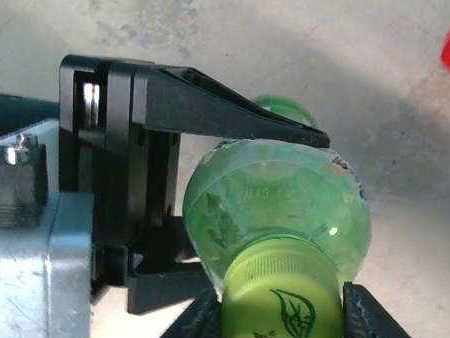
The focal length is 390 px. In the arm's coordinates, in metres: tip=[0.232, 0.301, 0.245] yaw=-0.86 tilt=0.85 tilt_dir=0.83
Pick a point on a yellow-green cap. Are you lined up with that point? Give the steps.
Yellow-green cap: pixel (282, 321)
Going straight down, the gripper lands at: (283, 307)
Gap right in the image ≈ 0.001 m
Gap up in the image ≈ -0.003 m
Image right, in the arm's axes = (cos(yaw), sin(yaw)) = (cos(-0.86), sin(-0.86)) = (0.652, -0.758)
Image up, in the arm's axes = (-sin(yaw), cos(yaw)) = (0.758, 0.652)
Move = gap right × image right + gap up × image up = 0.001 × (0.652, -0.758) + (-0.003) × (0.758, 0.652) = (-0.002, -0.003) m
Goal = tip + move = (0.232, 0.301) + (-0.002, -0.003) = (0.230, 0.298) m
Distance to move = √((-0.002)² + (-0.003)²) = 0.004 m
Lined up (within 0.02 m)? 0.004 < 0.02, so yes
